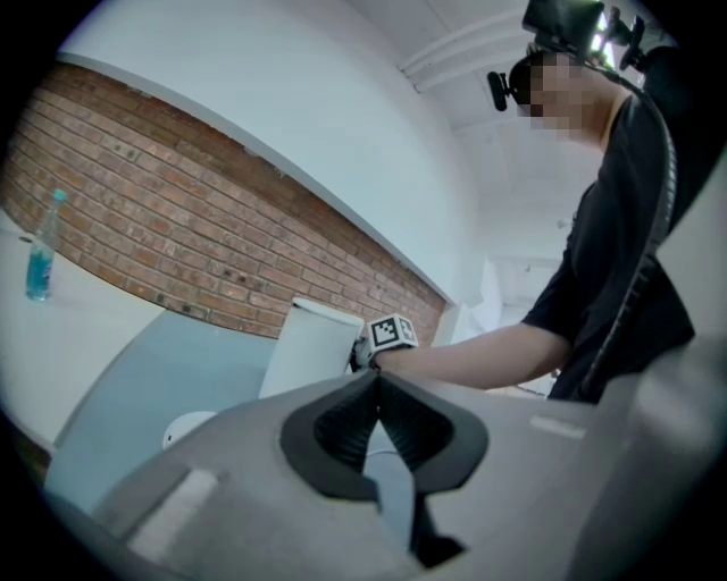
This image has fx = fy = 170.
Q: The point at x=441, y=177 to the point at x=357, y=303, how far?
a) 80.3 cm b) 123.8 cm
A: b
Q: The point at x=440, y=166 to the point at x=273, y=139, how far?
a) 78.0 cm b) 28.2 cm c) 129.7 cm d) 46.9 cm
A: c
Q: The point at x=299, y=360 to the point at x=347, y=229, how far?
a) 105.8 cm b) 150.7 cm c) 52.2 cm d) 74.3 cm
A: d
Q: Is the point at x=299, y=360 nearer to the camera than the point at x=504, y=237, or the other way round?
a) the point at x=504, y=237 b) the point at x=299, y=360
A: b
